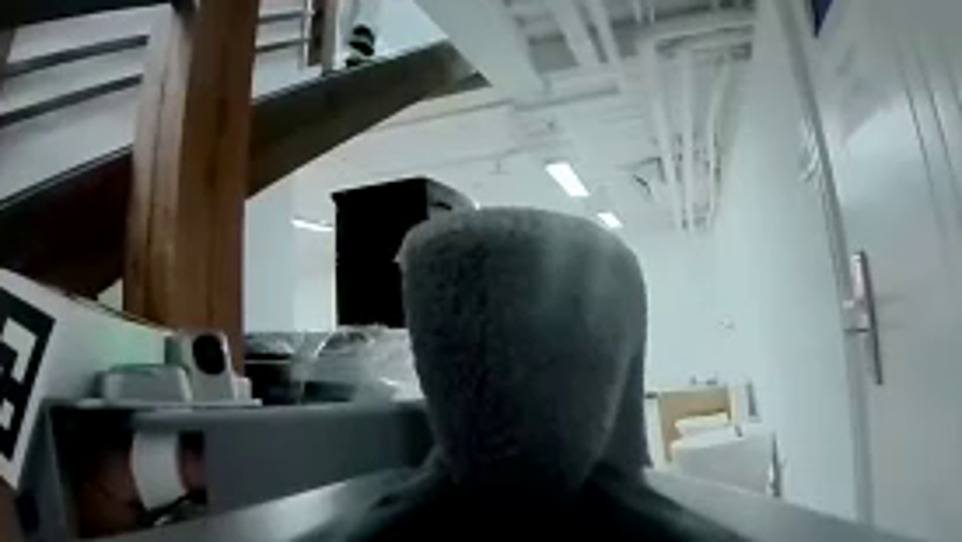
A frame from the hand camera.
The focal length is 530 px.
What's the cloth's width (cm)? 4.4 cm.
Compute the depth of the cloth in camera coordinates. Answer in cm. 8.9 cm.
